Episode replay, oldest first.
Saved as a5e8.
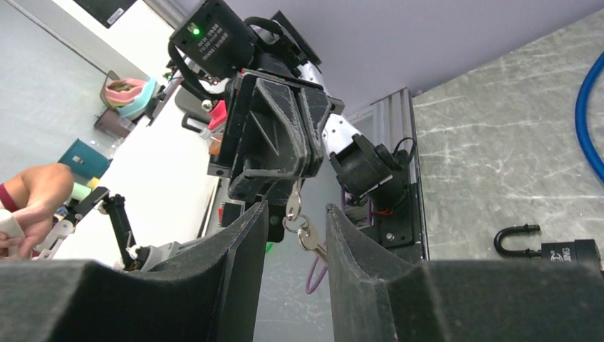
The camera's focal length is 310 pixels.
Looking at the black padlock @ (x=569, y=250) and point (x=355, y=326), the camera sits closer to point (x=355, y=326).
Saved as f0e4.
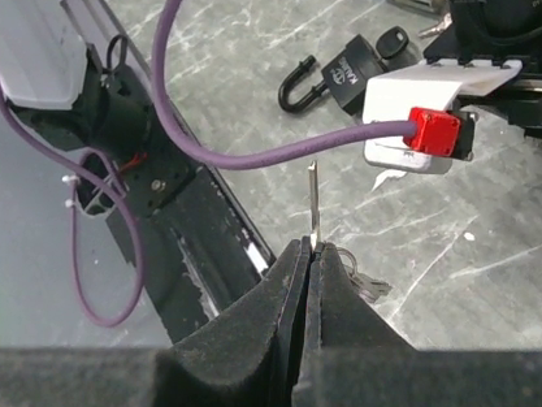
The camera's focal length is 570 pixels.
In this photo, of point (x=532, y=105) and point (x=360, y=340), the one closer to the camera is point (x=360, y=340).
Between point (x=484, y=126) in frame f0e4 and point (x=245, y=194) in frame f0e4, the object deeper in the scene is point (x=245, y=194) in frame f0e4.
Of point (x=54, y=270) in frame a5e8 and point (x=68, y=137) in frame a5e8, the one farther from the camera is point (x=68, y=137) in frame a5e8.
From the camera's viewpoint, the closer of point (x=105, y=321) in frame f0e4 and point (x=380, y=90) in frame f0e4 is point (x=380, y=90) in frame f0e4.
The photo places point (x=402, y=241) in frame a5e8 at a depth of 0.487 m.
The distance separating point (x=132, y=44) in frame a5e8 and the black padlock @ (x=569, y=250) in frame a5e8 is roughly 3.323 m.
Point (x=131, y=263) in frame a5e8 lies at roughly 0.873 m from the camera.
